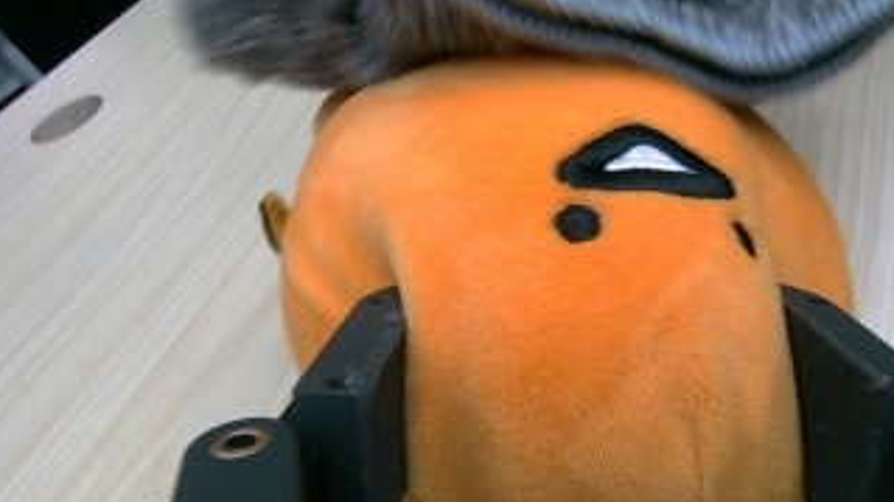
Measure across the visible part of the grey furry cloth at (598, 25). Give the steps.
Real size ≈ 14.5 cm
Opposite edges: (189, 25), (889, 25)
Apparent size = 889 - 189 = 700 px
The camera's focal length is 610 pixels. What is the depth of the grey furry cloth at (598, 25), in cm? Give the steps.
Depth = focal length × real size / apparent size = 610 × 14.5 / 700 = 12.6 cm
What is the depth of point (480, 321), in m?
0.076
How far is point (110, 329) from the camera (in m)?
0.253
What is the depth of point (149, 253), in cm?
27.9
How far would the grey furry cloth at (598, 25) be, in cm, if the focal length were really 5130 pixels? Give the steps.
Depth = focal length × real size / apparent size = 5130 × 14.5 / 700 = 106.3 cm
